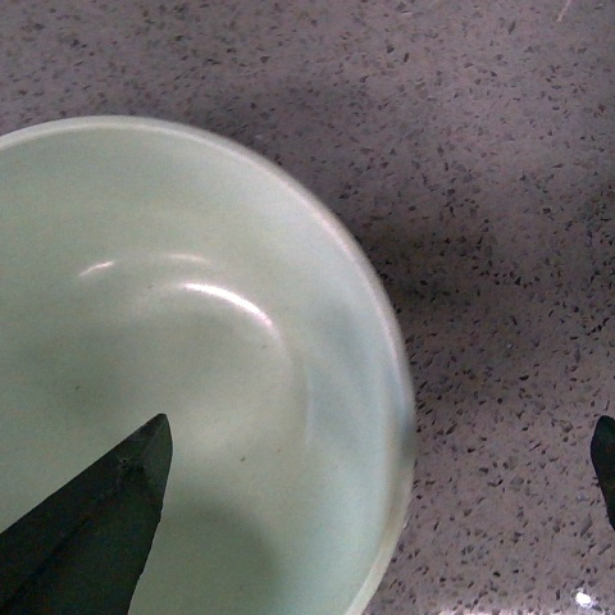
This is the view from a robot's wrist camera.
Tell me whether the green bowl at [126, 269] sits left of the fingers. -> yep
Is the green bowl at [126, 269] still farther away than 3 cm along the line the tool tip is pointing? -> yep
